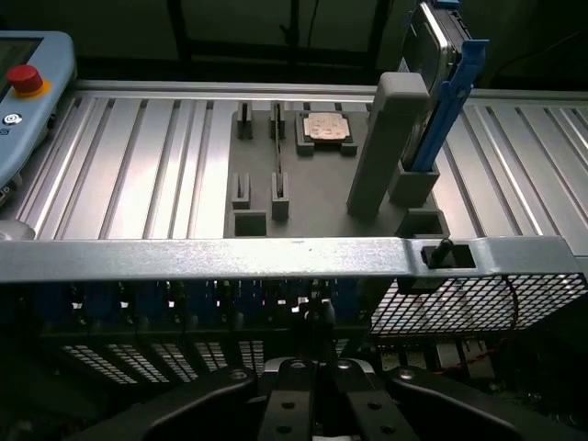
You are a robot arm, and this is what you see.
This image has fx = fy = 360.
In this image, the depth of pixel (350, 139) is roughly 40.2 centimeters.
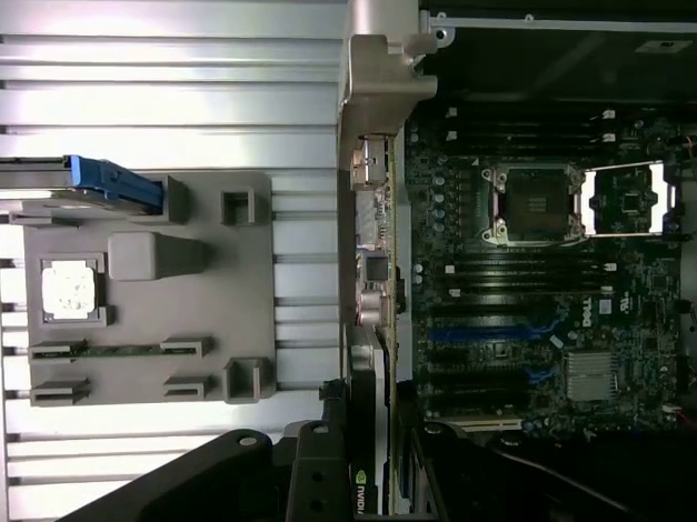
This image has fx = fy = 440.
In this image, the depth of pixel (212, 308) is roughly 39.8 centimeters.
